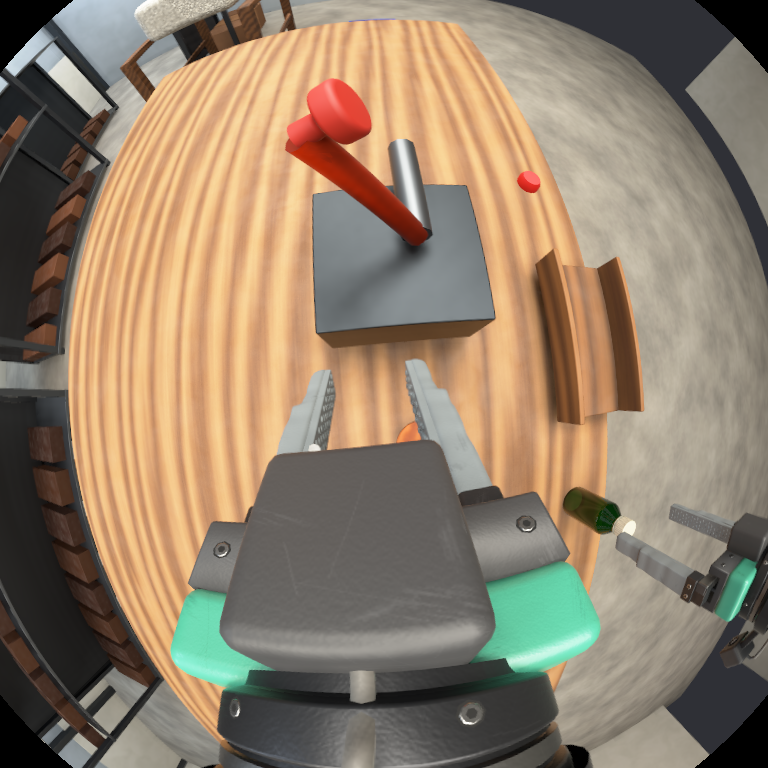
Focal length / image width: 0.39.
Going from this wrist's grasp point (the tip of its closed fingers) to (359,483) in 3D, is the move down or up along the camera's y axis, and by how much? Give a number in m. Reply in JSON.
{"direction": "down", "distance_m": 0.018}

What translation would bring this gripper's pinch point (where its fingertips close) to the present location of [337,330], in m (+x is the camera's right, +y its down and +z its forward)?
(-0.034, -0.045, 0.095)

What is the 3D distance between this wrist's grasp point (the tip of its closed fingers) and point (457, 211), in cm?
21.9

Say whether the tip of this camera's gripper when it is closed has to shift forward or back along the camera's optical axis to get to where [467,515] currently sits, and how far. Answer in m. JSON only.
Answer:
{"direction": "back", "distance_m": 0.110}

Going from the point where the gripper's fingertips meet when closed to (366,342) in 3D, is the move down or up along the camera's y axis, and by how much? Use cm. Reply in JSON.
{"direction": "up", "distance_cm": 4.4}

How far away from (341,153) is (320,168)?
0.049ft

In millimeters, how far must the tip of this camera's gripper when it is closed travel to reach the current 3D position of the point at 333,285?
136

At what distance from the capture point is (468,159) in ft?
1.26

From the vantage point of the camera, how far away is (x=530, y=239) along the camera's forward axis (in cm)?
38.0

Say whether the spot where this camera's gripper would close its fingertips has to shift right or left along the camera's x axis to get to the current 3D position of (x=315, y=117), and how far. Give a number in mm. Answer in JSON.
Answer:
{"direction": "left", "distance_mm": 23}

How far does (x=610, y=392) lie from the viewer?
0.35m

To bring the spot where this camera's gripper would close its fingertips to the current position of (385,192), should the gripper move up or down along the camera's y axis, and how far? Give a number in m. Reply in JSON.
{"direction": "up", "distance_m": 0.128}

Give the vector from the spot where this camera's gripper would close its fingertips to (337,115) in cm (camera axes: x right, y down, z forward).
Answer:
(-1.2, -11.5, -7.6)

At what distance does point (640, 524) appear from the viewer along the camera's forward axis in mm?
1148

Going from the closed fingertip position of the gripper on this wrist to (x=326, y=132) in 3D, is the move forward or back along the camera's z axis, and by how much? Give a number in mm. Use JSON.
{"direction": "back", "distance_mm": 67}

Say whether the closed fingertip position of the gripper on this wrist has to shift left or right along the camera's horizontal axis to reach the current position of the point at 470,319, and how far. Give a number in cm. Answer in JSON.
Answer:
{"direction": "right", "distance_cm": 8.8}

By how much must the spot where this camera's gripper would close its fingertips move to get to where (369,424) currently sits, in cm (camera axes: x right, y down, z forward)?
(-1.0, 5.4, 20.1)

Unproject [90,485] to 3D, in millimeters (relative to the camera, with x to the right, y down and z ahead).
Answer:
(-589, 204, 363)

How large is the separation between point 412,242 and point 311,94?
16.4cm

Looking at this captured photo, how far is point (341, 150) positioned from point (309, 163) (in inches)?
0.79
